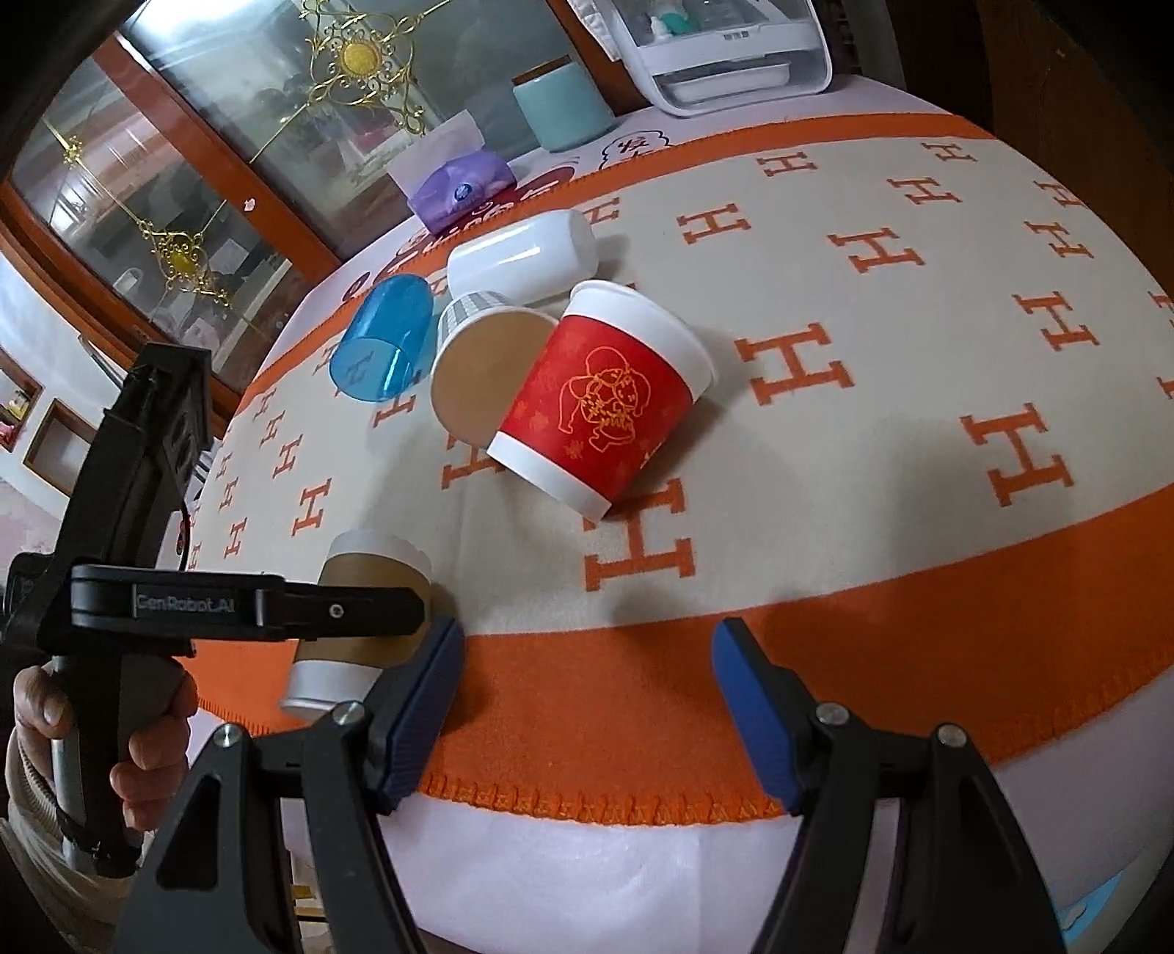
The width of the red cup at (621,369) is 2.2 inches.
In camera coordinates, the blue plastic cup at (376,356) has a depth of 11.5 inches.
